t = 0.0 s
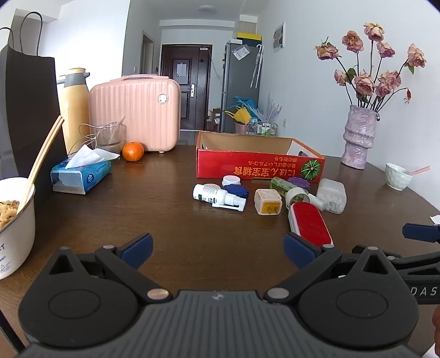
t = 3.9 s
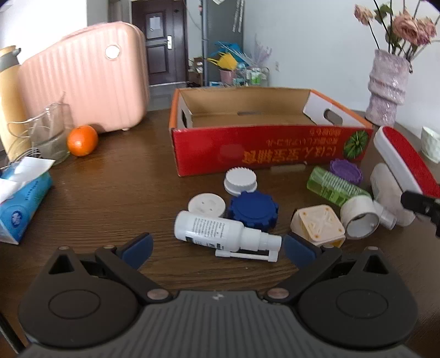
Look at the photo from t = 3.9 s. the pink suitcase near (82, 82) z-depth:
30.2cm
